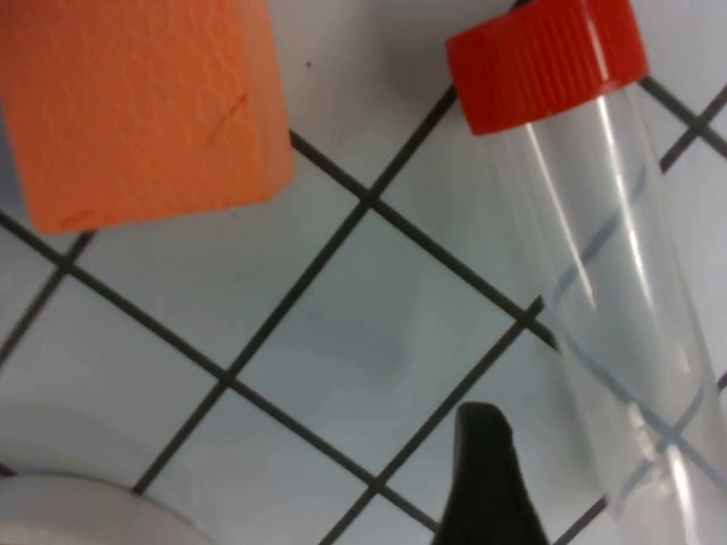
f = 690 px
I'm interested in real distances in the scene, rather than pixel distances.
> how far between pixel (x=86, y=126) and pixel (x=565, y=202)
9 cm
> Along the viewing direction, how far away is the orange block at (x=136, y=103)?
10 cm
> What's nearer the camera in this picture, pixel (x=66, y=187) or pixel (x=195, y=426)?
Pixel (x=66, y=187)
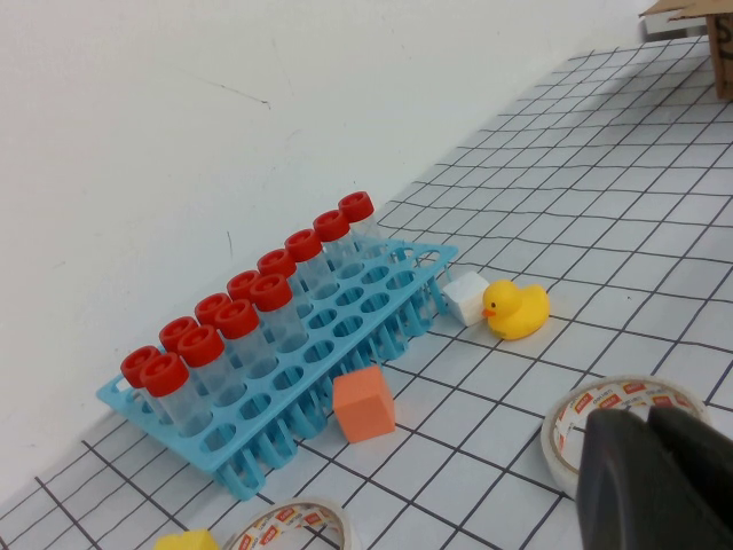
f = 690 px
> how far between the tape roll at (x=625, y=397) and pixel (x=118, y=402)
39 cm
> Along the viewing direction, how far away is pixel (x=471, y=473)?
43 cm
> What's nearer the camera in this picture, pixel (x=118, y=402) or the tape roll at (x=625, y=397)?
The tape roll at (x=625, y=397)
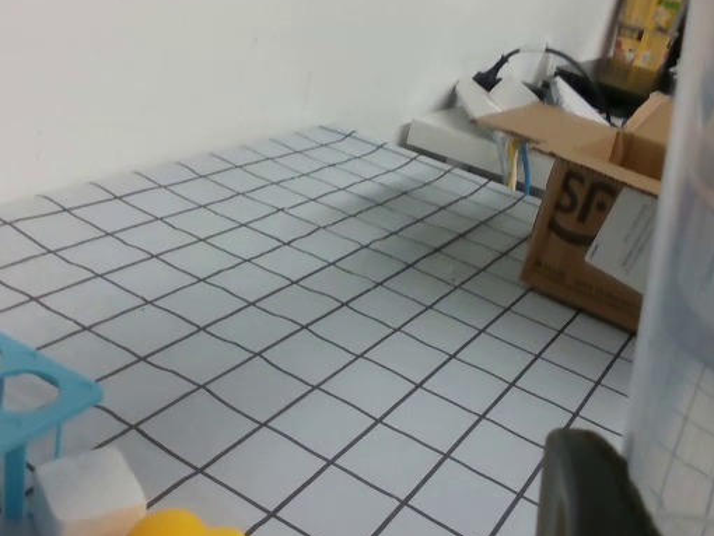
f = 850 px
> how far between the cardboard box at (x=563, y=258) and pixel (x=196, y=27)
35 cm
> Along the viewing direction, how far away is the white sheet at (x=625, y=240)?
58 cm
> What's nearer the camera in this picture, the yellowish packet at (x=646, y=18) or the cardboard box at (x=563, y=258)?
The cardboard box
